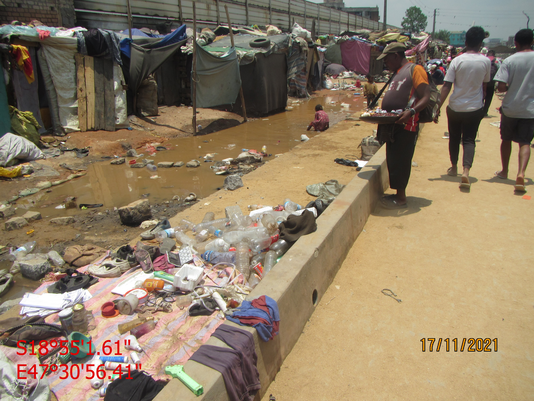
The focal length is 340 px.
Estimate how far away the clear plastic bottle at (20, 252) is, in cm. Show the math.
Edge pixels: (8, 255), (35, 246)
True size ≈ 34.7 cm
Size in pixels = sqrt((35 - 8)^2 + (255 - 246)^2) = 28 px
Depth = focal length * true size / size in pixels = 340 * 34.7 / 28 = 421.4 cm
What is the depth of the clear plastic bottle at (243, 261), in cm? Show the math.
Edge pixels: (247, 242), (246, 280)
True size ≈ 36.7 cm
Size in pixels = sqrt((247 - 246)^2 + (280 - 242)^2) = 38 px
Depth = focal length * true size / size in pixels = 340 * 36.7 / 38 = 328.4 cm
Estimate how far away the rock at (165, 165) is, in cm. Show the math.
Edge pixels: (157, 164), (173, 164)
True size ≈ 35.4 cm
Size in pixels = 173 - 157 = 16 px
Depth = focal length * true size / size in pixels = 340 * 35.4 / 16 = 752.2 cm
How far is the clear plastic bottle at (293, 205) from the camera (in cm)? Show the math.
Edge pixels: (284, 199), (301, 209)
True size ≈ 24.9 cm
Size in pixels = sqrt((301 - 284)^2 + (209 - 199)^2) = 20 px
Depth = focal length * true size / size in pixels = 340 * 24.9 / 20 = 423.3 cm
